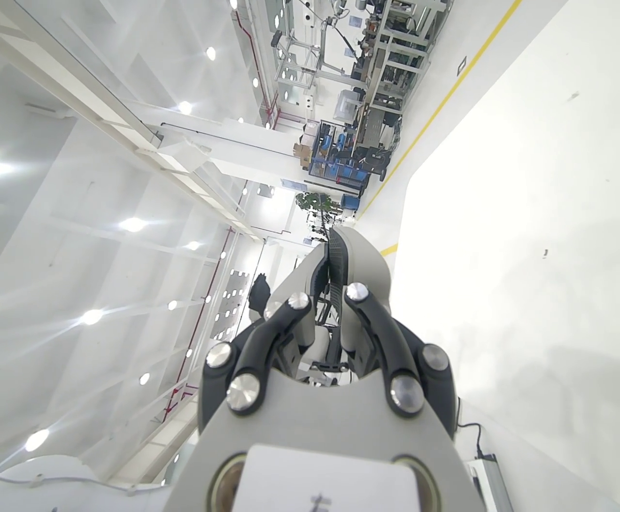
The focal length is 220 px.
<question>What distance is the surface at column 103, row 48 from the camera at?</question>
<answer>351cm</answer>
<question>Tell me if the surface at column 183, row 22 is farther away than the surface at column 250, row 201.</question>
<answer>no</answer>
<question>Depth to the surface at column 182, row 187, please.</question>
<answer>563cm</answer>
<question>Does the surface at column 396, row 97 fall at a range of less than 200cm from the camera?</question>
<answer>no</answer>
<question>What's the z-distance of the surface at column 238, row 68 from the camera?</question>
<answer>616cm</answer>
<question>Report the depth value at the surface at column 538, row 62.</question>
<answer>35cm</answer>
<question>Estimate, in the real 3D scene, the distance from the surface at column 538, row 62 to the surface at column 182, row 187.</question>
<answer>681cm</answer>
